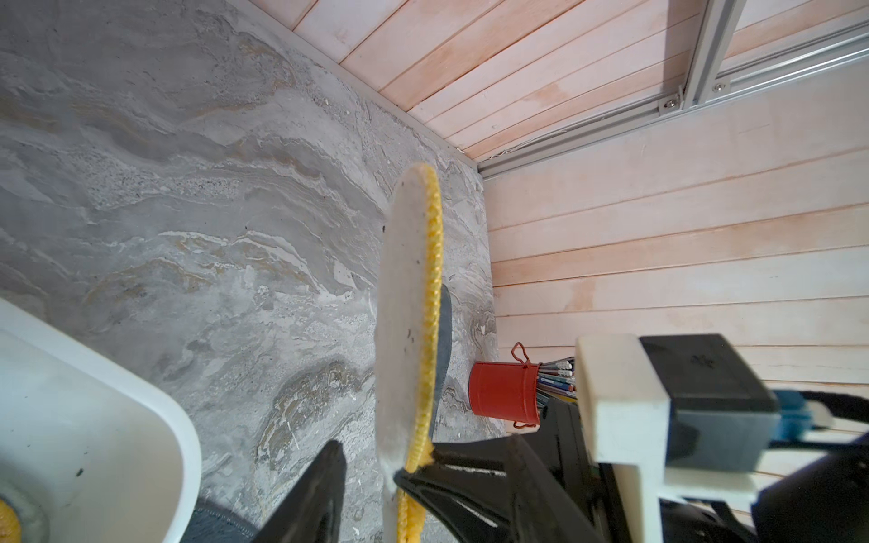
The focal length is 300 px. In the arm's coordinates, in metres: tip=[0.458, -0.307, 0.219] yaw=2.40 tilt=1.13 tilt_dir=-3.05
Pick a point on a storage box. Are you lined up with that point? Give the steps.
Storage box: at (140, 423)
Spot straight below the gripper: (187, 406)
Offset right in the image ~ -0.033 m
Offset up in the image ~ -0.002 m
Image right, in the arm's axes = (cos(yaw), sin(yaw)) = (cos(2.40), sin(2.40)) = (-0.737, 0.675)
Image up, in the arm's axes = (-sin(yaw), cos(yaw)) = (-0.675, -0.737)
Move = offset right * image right + offset up * image up = -0.033 * (-0.737, 0.675) + (-0.002) * (-0.675, -0.737) = (0.026, -0.021) m
New position = tip + move = (0.458, -0.307) + (0.026, -0.021) = (0.484, -0.328) m
Length of the move = sqrt(0.026**2 + (-0.021)**2) = 0.033 m
Lined up (within 0.02 m)? 0.033 >= 0.02, so no
